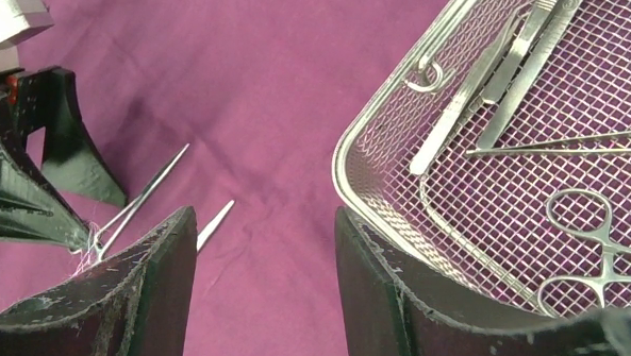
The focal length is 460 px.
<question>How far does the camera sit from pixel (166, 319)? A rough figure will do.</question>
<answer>It's 0.10 m away.</answer>
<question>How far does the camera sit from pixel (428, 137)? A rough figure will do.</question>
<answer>It's 0.28 m away.</answer>
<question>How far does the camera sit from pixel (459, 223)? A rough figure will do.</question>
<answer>It's 0.27 m away.</answer>
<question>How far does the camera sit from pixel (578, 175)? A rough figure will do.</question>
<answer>It's 0.25 m away.</answer>
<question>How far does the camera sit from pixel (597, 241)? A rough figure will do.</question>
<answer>It's 0.24 m away.</answer>
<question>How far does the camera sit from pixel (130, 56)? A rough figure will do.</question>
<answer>It's 0.42 m away.</answer>
